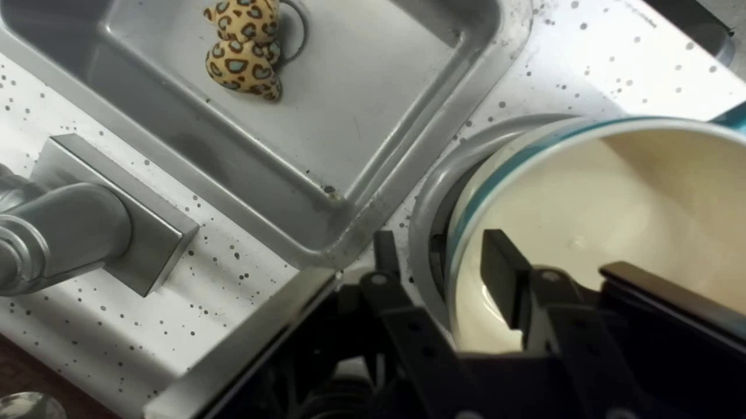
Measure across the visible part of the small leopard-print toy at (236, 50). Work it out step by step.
Real size ≈ 4.5 cm
Edge pixels: (208, 51), (279, 49)
Apparent size = √((279 − 208)² + (51 − 49)²) = 71 px
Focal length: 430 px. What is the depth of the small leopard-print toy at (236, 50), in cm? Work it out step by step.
Depth = focal length × real size / apparent size = 430 × 4.5 / 71 = 27.3 cm
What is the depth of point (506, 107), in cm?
22.6
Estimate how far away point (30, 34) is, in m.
0.256
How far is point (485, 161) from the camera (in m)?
0.224
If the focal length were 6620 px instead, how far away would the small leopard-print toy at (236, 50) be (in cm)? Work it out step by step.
Depth = focal length × real size / apparent size = 6620 × 4.5 / 71 = 419.6 cm
